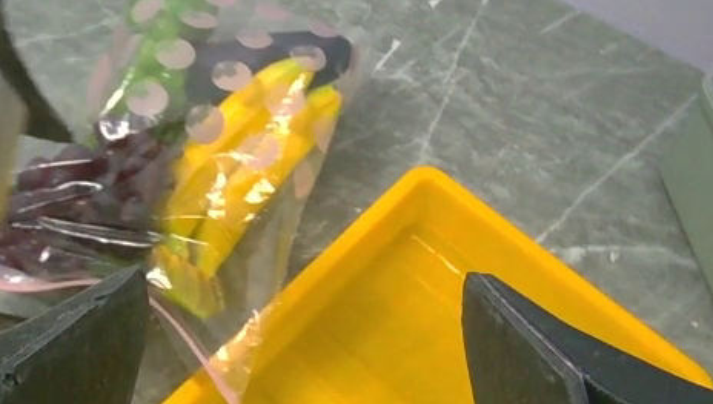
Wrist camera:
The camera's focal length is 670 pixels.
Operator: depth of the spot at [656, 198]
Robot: Looks like 578 millimeters.
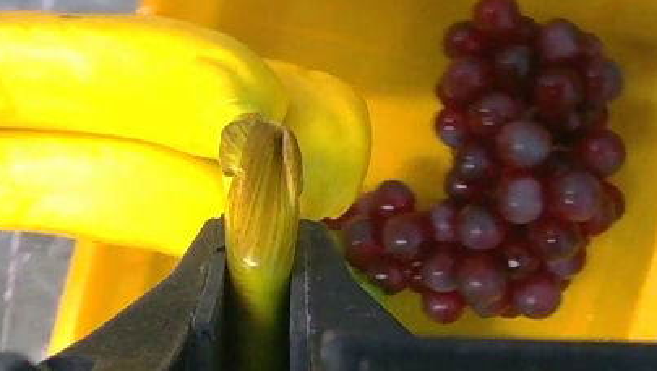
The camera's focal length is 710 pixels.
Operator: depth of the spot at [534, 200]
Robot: Looks like 281 millimeters.
